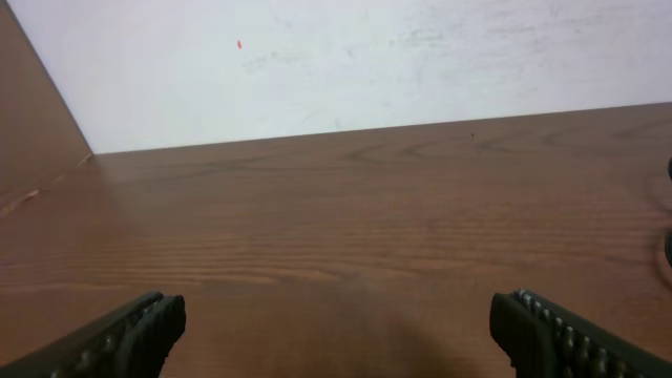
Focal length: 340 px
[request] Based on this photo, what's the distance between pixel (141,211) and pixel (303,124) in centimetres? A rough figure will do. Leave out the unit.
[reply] 30
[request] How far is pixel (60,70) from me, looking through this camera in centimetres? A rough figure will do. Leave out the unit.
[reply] 58
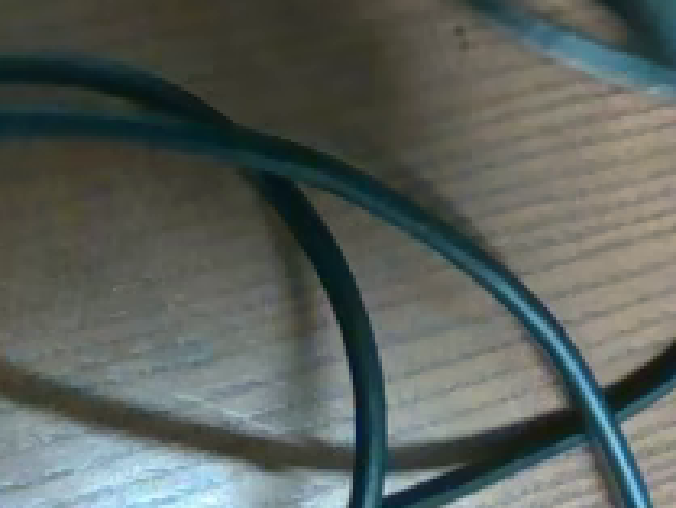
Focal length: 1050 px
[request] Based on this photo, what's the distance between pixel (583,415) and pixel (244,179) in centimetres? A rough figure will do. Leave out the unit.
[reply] 7
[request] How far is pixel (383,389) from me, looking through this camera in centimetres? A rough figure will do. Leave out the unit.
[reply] 17
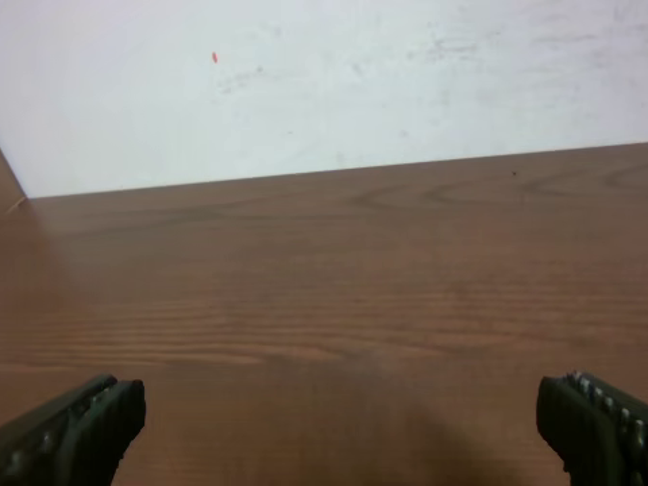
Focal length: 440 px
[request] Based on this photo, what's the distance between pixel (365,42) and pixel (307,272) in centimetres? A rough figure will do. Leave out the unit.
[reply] 30
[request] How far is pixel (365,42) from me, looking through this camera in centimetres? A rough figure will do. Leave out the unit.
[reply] 53
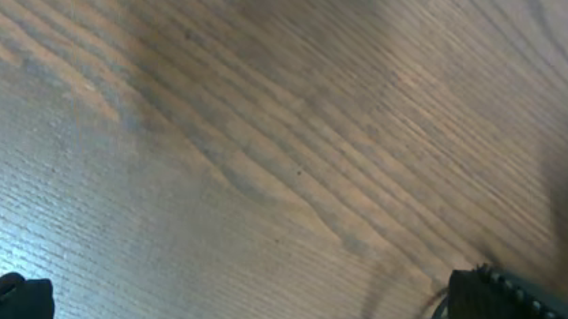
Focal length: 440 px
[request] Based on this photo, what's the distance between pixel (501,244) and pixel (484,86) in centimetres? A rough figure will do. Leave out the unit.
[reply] 12
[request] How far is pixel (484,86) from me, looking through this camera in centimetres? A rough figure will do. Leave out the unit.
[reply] 34
